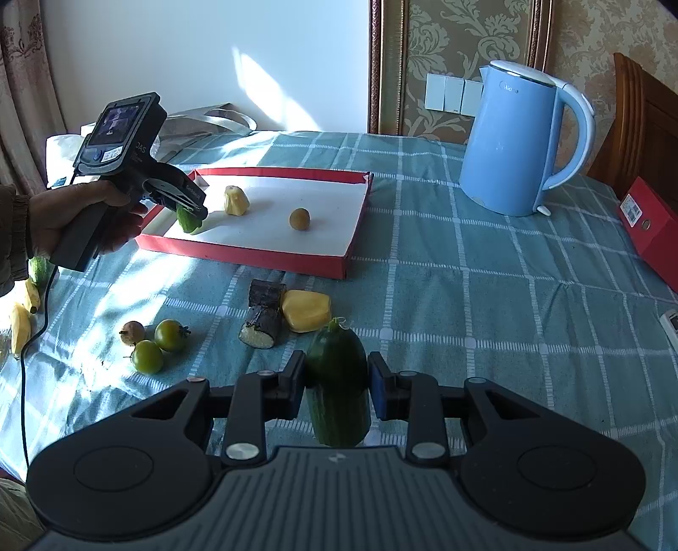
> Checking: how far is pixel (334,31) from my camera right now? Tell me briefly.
Relative to the camera, pixel (334,31) sits at a depth of 60.1 cm.
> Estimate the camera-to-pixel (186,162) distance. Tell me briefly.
Pixel (186,162) sits 59.1 cm from the camera.
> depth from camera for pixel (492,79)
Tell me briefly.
In camera coordinates, pixel (492,79) has a depth of 34.7 cm.
